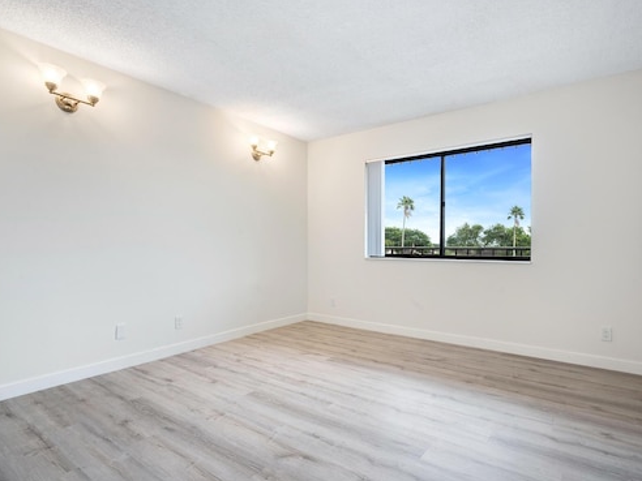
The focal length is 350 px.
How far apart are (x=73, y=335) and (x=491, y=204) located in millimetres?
4250

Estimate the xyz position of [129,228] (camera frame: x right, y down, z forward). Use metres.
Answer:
(-1.68, -0.10, 3.25)

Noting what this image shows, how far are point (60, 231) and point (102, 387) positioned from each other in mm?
1233

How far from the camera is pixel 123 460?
71.7 inches

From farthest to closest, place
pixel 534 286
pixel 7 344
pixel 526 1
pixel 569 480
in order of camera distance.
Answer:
pixel 534 286, pixel 7 344, pixel 526 1, pixel 569 480

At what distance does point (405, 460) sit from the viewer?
174 cm

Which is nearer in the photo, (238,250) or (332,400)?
(332,400)

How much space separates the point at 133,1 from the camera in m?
2.24

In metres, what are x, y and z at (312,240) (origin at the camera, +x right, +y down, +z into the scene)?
(-0.11, 0.00, 5.09)

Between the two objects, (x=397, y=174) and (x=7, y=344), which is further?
(x=397, y=174)

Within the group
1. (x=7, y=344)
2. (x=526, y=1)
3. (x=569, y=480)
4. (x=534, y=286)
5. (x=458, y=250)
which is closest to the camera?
(x=569, y=480)

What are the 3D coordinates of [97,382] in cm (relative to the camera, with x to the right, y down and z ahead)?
(-173, 111, 285)

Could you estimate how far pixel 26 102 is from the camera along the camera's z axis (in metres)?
2.70

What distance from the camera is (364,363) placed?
10.6 ft

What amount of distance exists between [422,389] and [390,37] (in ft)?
8.45

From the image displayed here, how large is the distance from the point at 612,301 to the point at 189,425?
3.43 m

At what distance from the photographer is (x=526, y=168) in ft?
12.1

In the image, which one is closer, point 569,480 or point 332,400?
point 569,480

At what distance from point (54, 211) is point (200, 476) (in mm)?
2265

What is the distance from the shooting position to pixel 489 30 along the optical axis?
2383 mm

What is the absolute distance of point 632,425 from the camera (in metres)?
1.99

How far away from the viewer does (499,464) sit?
5.53ft

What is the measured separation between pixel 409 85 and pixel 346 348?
266 centimetres
